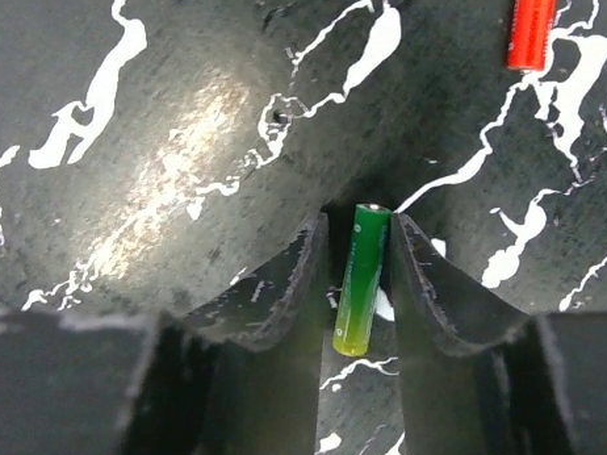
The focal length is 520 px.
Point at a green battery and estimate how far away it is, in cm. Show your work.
Position in the image: (356, 307)
Edge pixels: (348, 355), (373, 205)
Size in pixels = √((373 - 348)² + (355 - 205)²) = 152 px
Real size ≈ 4.6 cm
Depth = focal length · real size / size in pixels = 520 · 4.6 / 152 = 15.7 cm
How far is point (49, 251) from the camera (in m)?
0.152
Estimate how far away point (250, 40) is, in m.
0.147
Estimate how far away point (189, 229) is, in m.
0.152
